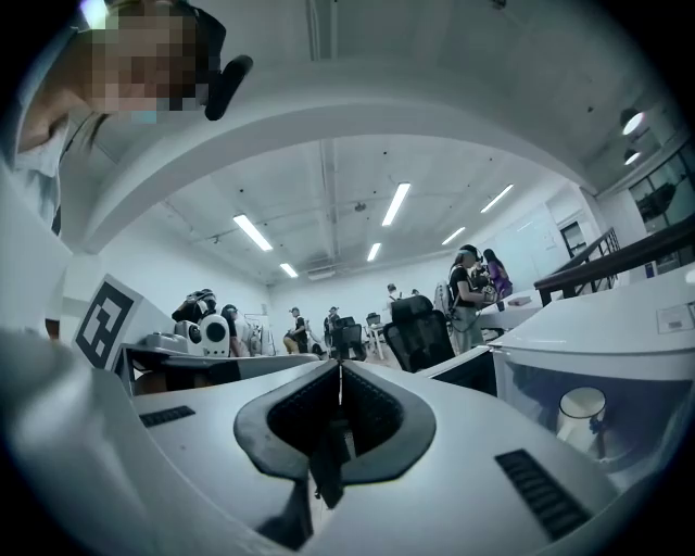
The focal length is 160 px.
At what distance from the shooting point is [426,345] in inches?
42.11

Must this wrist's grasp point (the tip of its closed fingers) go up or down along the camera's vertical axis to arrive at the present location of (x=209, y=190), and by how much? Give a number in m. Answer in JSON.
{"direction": "up", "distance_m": 1.461}

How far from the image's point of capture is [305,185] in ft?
8.511

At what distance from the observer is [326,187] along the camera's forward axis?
8.818ft

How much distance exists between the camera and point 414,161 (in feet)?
8.694

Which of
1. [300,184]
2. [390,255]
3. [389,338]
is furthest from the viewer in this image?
[390,255]

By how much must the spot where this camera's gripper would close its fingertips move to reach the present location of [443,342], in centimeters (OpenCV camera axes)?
(74.1, 42.9, 96.7)

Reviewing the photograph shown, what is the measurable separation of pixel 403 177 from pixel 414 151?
0.657 metres

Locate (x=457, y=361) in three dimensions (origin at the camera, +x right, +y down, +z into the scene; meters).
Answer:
(0.188, 0.139, 0.226)

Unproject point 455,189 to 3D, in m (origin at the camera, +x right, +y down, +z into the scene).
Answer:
(2.938, -2.369, 3.581)

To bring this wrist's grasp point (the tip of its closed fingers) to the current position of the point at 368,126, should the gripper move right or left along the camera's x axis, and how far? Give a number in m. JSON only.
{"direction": "right", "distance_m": 0.147}

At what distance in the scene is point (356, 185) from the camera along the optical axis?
307.0cm

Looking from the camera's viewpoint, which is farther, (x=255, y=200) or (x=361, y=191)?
(x=361, y=191)

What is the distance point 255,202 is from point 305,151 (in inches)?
52.12

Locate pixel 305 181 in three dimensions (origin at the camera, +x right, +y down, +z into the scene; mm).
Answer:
(-677, -1646, 2526)

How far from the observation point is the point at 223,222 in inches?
107.60

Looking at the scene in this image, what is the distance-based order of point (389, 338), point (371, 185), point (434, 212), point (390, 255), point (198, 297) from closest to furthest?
point (389, 338)
point (198, 297)
point (371, 185)
point (434, 212)
point (390, 255)

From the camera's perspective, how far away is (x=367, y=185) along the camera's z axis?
313.1cm

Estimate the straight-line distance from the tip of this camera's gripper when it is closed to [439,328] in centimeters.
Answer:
128.5

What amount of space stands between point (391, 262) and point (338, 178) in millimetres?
3358

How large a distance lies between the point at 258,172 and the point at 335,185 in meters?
1.290

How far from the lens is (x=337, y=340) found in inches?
98.58

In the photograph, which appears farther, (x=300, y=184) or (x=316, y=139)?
(x=300, y=184)

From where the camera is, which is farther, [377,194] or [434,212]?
[434,212]

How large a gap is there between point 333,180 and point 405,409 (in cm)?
308.4

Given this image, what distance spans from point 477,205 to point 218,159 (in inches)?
238.58

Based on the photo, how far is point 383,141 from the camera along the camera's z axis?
2.185m
